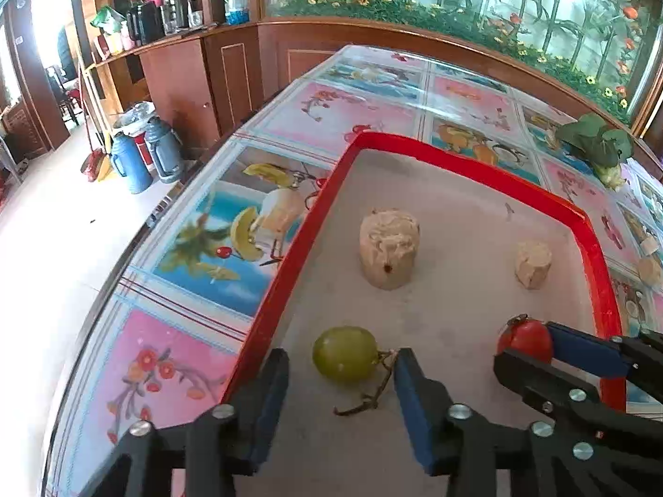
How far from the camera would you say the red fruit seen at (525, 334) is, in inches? 4.4 in
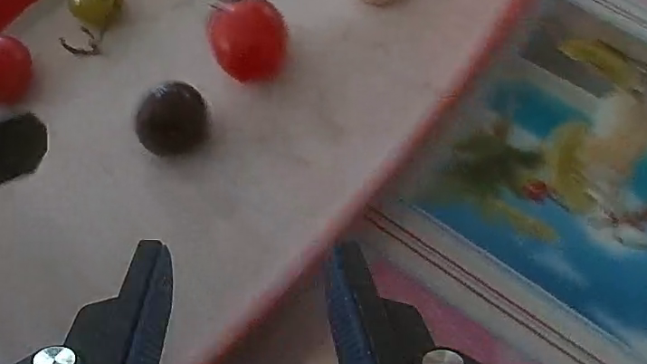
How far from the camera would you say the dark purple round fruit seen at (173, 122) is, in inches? 7.7 in
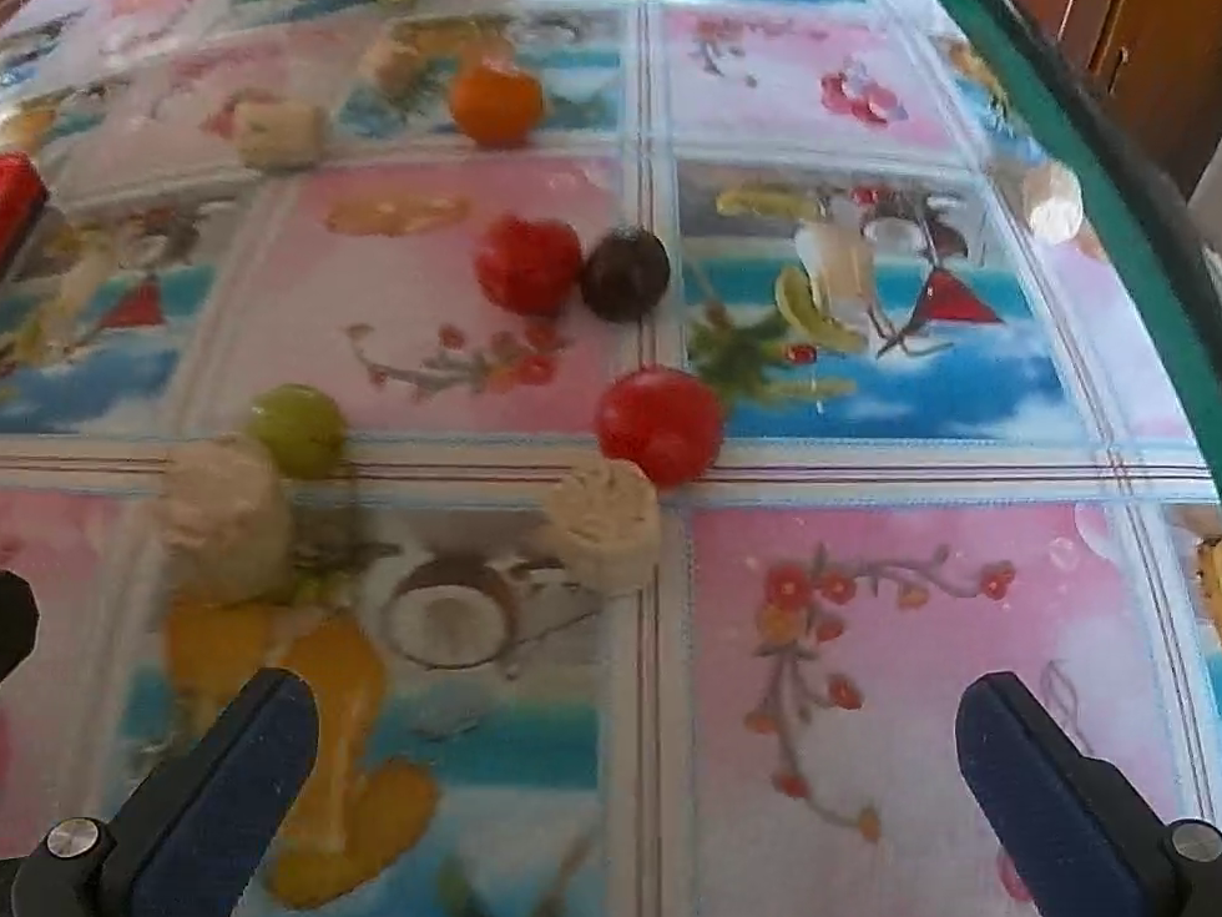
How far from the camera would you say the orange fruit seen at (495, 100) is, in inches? 10.2 in
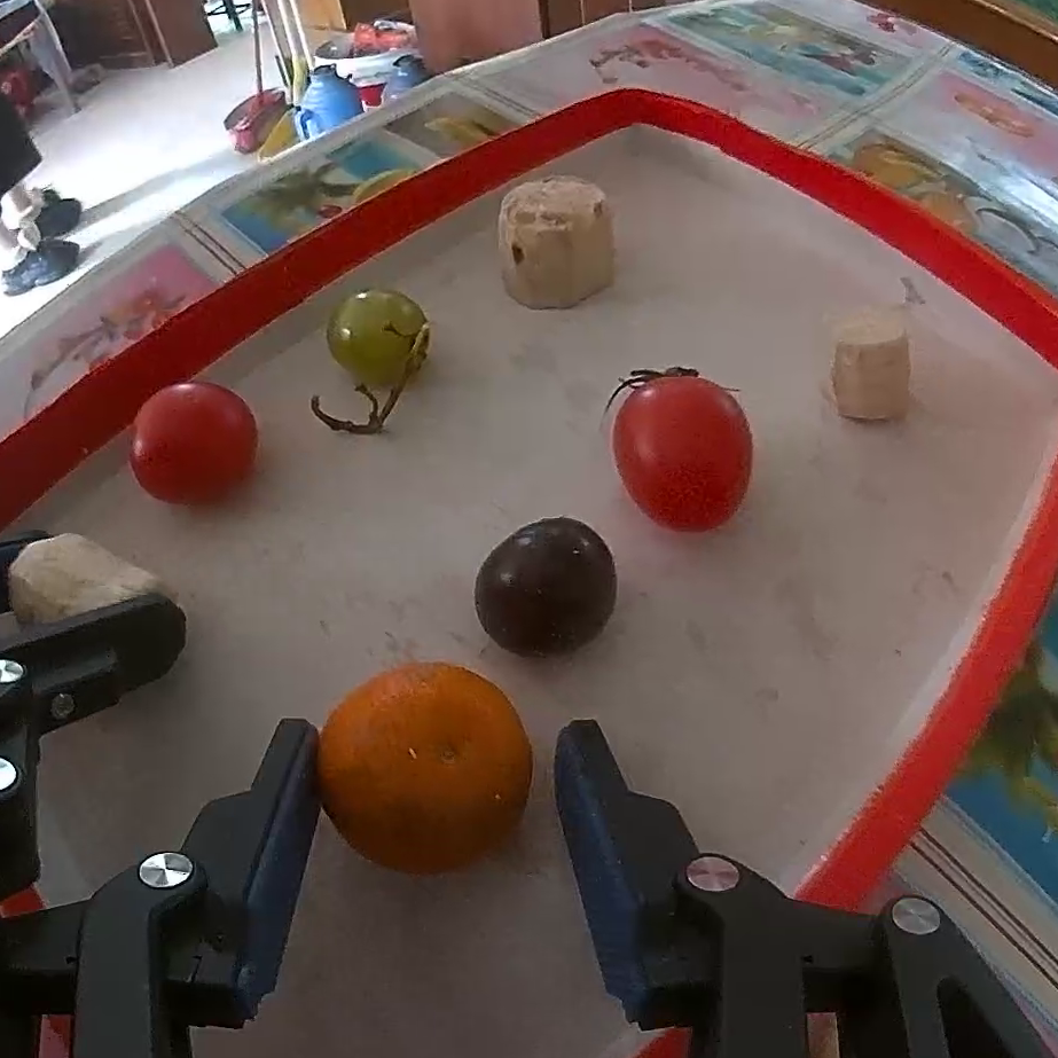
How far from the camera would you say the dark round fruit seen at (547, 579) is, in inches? 4.9 in
